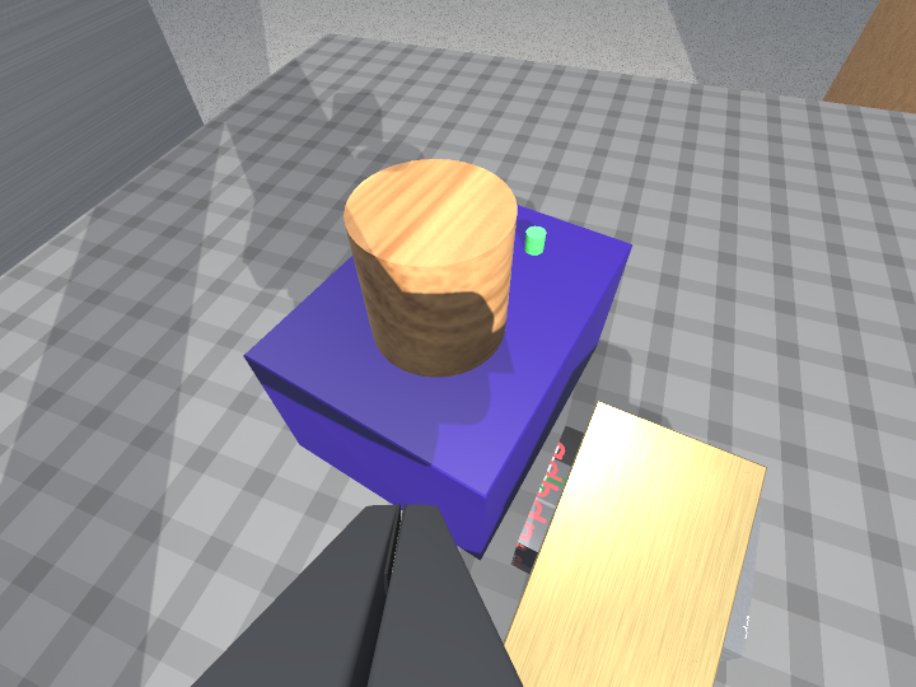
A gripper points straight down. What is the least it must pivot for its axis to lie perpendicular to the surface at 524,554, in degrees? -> 90 degrees.
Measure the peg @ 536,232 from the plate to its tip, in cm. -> 0.8 cm.
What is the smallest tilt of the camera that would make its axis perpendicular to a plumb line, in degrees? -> 52 degrees.
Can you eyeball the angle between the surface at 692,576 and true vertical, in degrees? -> 75 degrees.
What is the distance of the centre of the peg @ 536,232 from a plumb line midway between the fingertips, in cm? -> 11.0 cm.
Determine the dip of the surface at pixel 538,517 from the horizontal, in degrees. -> 0 degrees.
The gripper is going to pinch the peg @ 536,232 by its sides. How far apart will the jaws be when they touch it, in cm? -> 0.7 cm.
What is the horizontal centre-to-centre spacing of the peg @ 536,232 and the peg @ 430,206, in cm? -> 5.0 cm.
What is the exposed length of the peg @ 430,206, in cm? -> 4.6 cm.
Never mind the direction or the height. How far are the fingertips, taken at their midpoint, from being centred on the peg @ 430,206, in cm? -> 6.6 cm.
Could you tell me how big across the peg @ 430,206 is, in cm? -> 4.5 cm.
